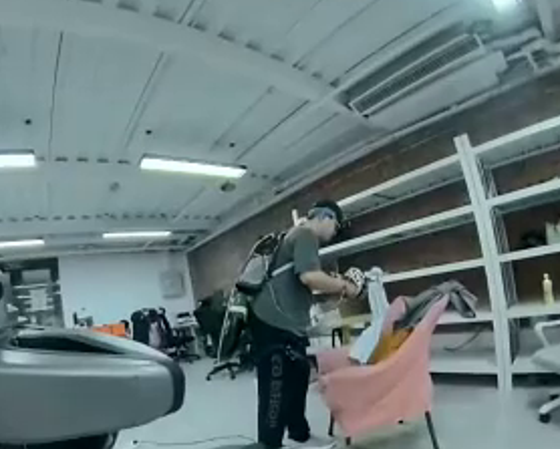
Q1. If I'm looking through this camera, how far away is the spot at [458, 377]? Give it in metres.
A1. Looks like 1.887 metres.

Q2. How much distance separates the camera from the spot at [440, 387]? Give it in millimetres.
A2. Its depth is about 1796 millimetres.

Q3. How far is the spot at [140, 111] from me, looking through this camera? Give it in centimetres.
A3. It's about 219.8 centimetres away.

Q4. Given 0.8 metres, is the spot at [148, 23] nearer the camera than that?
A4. No

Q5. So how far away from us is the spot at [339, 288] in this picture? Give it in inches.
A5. The camera is 56.2 inches from the spot at [339, 288].

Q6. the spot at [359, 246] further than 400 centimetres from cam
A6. No

